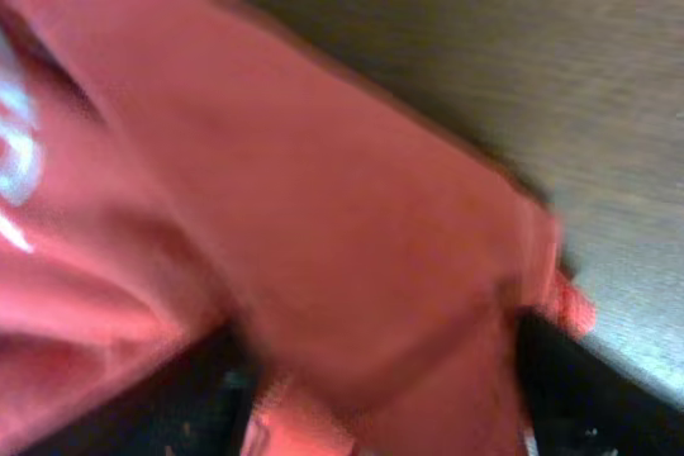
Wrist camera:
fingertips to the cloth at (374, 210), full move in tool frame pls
left: 0.004 m, then up: 0.026 m, then forward: 0.037 m
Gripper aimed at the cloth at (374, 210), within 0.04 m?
yes
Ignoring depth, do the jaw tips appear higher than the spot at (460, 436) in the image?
yes
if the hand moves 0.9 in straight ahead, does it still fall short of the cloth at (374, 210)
yes
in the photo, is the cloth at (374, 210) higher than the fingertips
yes
